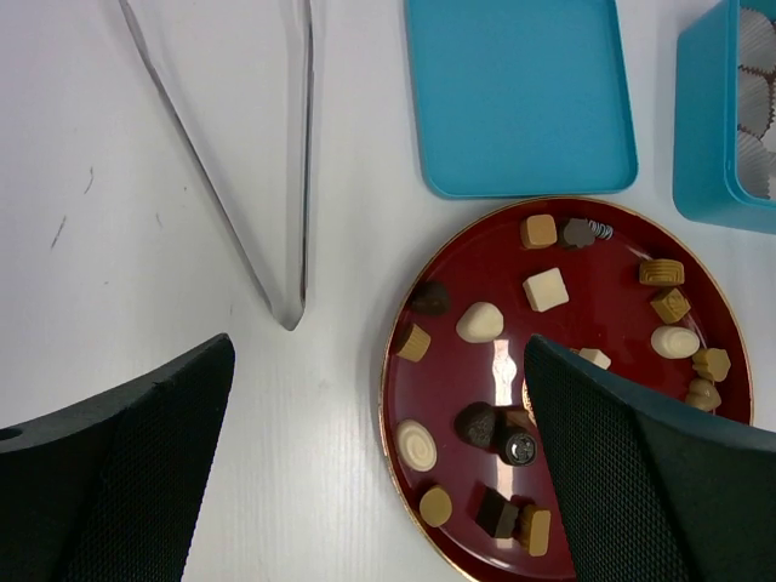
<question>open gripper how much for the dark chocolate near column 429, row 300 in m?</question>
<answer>Roughly 0.027m.</answer>
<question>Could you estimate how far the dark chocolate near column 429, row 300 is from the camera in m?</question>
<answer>Approximately 0.336m.</answer>
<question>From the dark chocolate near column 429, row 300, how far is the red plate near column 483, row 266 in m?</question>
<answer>Roughly 0.062m in a straight line.</answer>
